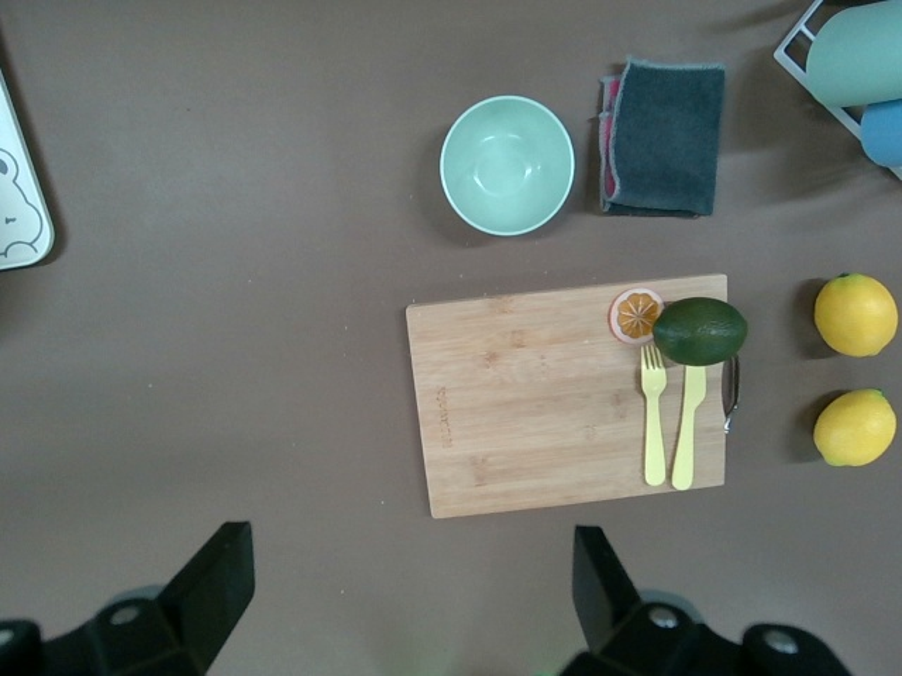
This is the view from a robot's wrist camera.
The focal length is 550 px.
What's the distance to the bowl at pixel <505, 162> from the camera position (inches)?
20.4 inches
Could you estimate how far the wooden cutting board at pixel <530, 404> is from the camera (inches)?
22.6 inches
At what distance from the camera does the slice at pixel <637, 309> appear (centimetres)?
54.9 centimetres
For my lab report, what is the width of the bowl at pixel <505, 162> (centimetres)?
11.8 centimetres
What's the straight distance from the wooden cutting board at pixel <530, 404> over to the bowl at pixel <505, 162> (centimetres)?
24.5 centimetres
